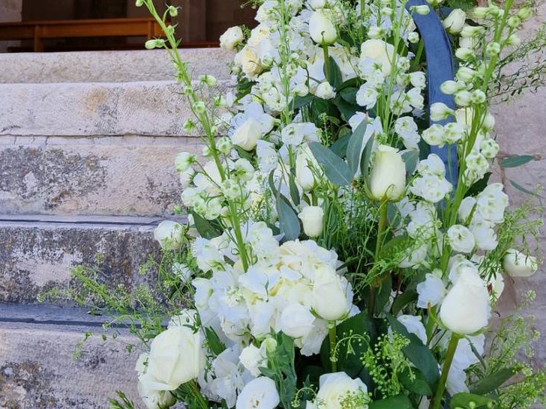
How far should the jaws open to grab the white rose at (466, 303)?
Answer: Approx. 4.4 centimetres
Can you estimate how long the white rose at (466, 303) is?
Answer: Approx. 6.3 centimetres
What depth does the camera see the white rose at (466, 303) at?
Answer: Approx. 95.1 centimetres
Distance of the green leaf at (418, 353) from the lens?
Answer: Approx. 101.7 centimetres
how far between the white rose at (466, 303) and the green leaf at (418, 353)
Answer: Approx. 9.3 centimetres
